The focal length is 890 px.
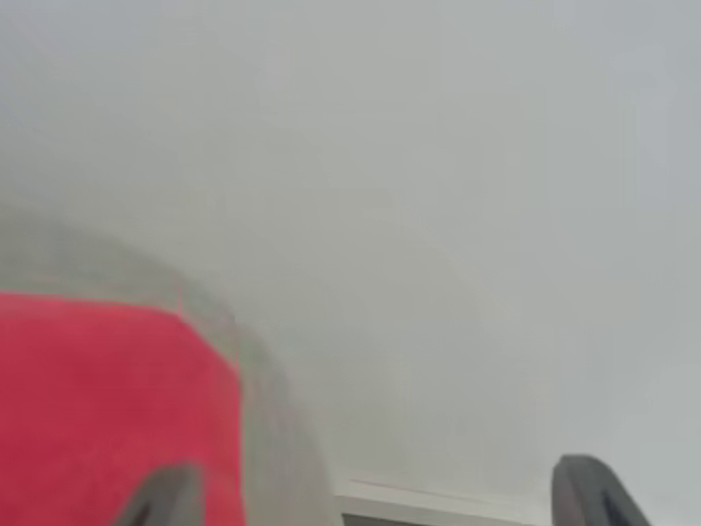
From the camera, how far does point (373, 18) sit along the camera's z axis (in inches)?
15.19

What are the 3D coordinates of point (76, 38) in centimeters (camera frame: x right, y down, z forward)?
(-10.5, -8.4, 37.6)

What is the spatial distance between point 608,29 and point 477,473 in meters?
0.302

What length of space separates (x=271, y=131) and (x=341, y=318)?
0.375 feet

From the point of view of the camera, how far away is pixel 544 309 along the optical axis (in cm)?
49.2

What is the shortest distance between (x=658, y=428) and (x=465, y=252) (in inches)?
8.37

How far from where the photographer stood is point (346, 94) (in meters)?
0.404

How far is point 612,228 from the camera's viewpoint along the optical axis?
0.464 m

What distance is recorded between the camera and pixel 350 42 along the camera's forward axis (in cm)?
39.0

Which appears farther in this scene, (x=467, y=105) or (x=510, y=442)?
(x=510, y=442)

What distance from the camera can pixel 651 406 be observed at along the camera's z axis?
55.4 centimetres

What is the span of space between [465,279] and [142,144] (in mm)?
174

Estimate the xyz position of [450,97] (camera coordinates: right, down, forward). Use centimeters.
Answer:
(4.5, -7.0, 41.0)

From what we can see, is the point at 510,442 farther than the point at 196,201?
Yes

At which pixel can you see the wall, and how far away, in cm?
(515,18), 39.2 cm

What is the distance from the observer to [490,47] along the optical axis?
39.8cm

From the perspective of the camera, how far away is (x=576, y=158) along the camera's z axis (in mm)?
436
